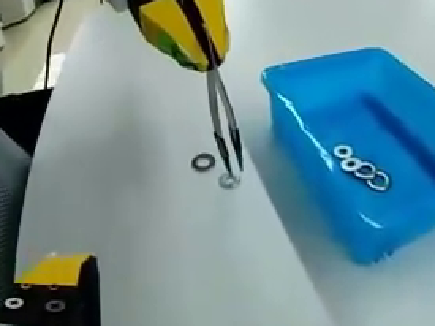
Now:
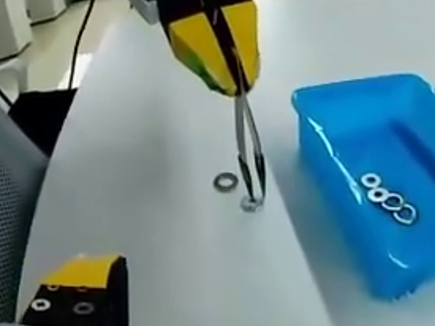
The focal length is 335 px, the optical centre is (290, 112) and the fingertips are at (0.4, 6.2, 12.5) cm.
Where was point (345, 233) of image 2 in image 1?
[321, 203]
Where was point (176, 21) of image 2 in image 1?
[145, 4]
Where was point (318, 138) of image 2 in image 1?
[289, 113]
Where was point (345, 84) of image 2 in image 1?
[313, 61]
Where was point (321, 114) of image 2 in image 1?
[291, 90]
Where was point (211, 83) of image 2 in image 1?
[183, 60]
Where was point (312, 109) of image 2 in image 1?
[282, 86]
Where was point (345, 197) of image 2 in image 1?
[319, 168]
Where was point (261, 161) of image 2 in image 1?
[236, 135]
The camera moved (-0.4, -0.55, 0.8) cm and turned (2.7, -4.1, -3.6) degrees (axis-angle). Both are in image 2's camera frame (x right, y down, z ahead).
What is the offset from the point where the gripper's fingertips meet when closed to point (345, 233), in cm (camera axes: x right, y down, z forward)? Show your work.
In image 1: (321, 203)
Lens distortion: small
Without the rotation = (321, 203) rotated by (-2.7, 4.1, 3.6) degrees = (340, 224)
Parallax in y = 224 - 233 = -9 px, too small to triangulate
Estimated depth ~ 20.5 cm
Right of the camera ~ 3.6 cm
Down from the camera ~ 7.8 cm
From the fingertips = (right, down, depth) - fingertips = (3.6, 7.8, 20.5) - (0.4, 6.2, 12.5) = (3.2, 1.6, 8.0) cm
Would closing now pinch that exact spot? no
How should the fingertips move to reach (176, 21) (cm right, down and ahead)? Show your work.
In image 1: (145, 4)
Lens distortion: too large to triangulate
Estimated depth ~ 16.3 cm
Right of the camera ~ -5.9 cm
Down from the camera ~ -4.8 cm
From the fingertips = (right, down, depth) - fingertips = (-5.9, -4.8, 16.3) - (0.4, 6.2, 12.5) = (-6.3, -11.0, 3.8) cm
Would closing now pinch that exact spot? no
